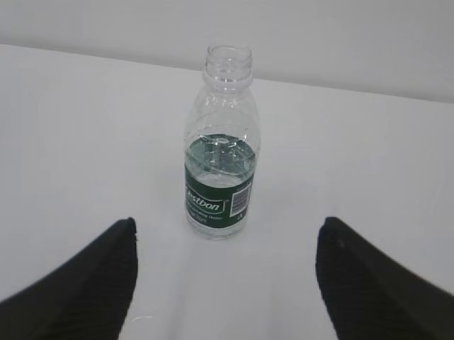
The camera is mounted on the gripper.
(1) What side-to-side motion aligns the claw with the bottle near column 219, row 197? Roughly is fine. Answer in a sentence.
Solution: I'd say 2 mm to the left.
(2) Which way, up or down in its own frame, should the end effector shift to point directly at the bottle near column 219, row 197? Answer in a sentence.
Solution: You'd move down.
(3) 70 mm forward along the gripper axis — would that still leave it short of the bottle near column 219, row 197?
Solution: yep
